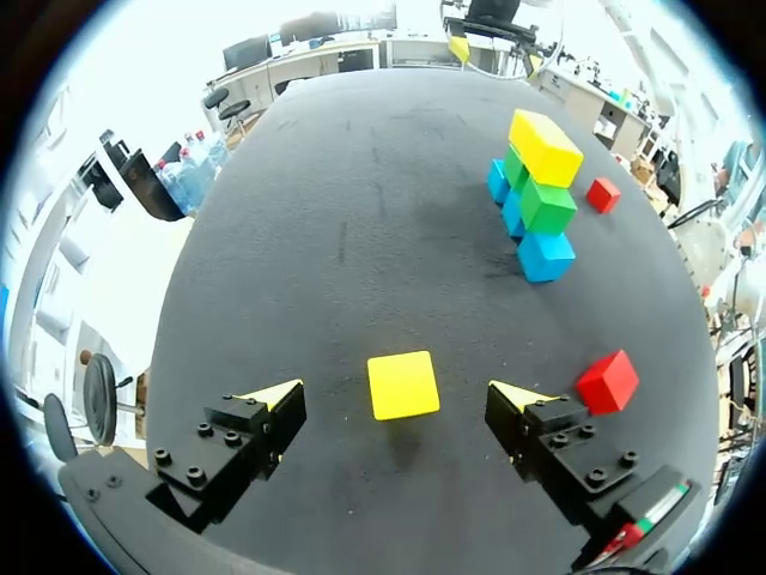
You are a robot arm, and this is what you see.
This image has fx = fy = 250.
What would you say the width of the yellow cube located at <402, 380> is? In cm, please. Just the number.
3.0
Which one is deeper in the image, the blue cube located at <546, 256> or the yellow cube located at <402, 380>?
blue cube
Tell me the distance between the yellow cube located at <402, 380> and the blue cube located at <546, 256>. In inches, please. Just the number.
4.8
